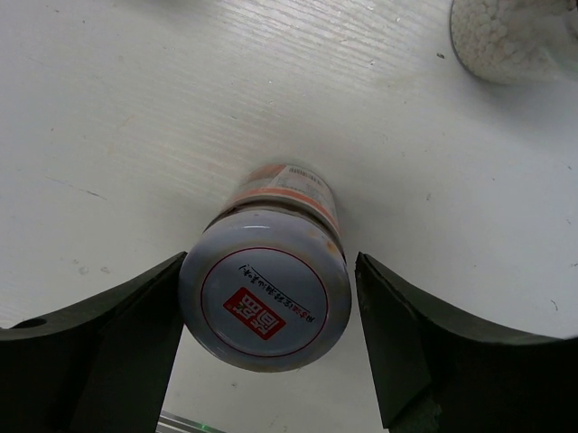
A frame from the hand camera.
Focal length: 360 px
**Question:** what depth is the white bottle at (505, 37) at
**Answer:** Approx. 139 mm.

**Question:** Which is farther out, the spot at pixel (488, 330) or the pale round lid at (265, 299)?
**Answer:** The pale round lid at (265, 299).

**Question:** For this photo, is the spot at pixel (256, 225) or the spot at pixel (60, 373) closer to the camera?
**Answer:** The spot at pixel (60, 373).

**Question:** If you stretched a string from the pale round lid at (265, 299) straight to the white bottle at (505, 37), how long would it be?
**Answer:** Approx. 138 mm.

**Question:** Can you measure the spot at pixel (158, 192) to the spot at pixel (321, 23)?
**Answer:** Approx. 129 mm.

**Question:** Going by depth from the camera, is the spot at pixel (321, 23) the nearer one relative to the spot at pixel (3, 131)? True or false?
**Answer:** True.

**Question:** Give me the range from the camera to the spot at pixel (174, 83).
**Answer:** Approx. 189 mm.

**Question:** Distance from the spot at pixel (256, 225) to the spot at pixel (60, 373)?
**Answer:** Approx. 64 mm.

